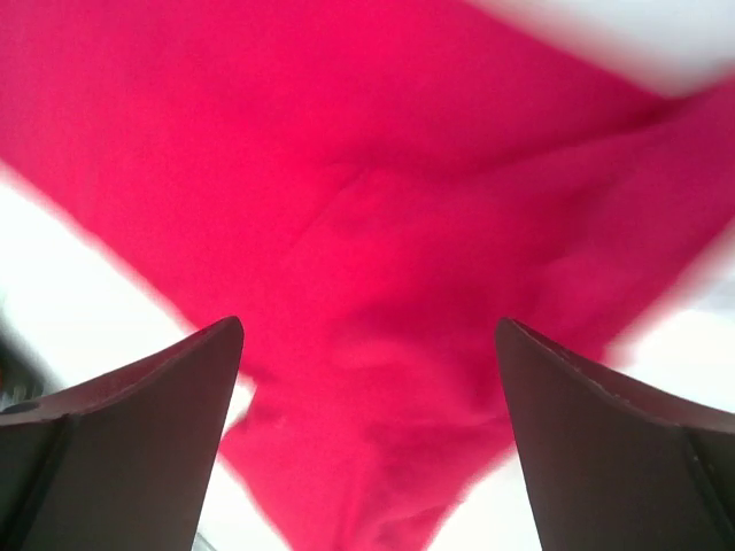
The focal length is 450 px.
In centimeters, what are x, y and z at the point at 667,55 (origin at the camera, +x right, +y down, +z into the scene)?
(15.3, -11.2, 23.0)

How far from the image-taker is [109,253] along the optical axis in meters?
0.415

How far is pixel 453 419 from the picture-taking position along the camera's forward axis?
0.307 meters

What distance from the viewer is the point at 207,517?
0.440 m

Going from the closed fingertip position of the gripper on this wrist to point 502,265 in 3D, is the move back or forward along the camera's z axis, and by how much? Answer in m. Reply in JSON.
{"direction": "forward", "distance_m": 0.135}

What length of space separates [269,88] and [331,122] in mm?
56

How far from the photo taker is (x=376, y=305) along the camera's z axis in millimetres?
324

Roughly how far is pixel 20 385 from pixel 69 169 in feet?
0.851

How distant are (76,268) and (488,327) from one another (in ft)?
1.294

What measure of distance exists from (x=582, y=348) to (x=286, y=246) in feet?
0.707

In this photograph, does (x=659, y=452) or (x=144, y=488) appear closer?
(x=659, y=452)

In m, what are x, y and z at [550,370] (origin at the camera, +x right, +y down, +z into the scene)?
(0.042, 0.022, 0.104)

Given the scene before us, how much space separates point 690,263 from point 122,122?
42.4 cm

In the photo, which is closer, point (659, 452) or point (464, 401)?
point (659, 452)

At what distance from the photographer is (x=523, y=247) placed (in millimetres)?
276

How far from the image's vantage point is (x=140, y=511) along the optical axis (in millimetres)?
86

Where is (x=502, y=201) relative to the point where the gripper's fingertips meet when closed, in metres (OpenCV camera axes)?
(0.083, -0.063, 0.127)

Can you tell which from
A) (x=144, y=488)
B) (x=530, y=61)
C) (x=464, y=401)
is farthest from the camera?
(x=464, y=401)

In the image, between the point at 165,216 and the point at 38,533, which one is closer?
the point at 38,533

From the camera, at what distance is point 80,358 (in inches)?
18.15

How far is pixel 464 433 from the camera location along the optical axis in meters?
0.304

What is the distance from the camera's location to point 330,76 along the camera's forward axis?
307mm

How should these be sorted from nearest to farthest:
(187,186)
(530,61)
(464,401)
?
1. (530,61)
2. (464,401)
3. (187,186)

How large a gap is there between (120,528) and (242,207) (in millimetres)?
292

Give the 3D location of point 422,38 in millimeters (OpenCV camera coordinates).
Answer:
(33, -147, 279)

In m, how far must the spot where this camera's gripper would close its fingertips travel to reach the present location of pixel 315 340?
0.204

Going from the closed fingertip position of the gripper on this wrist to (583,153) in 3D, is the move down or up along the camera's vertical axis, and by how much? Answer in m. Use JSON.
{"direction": "up", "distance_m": 0.085}
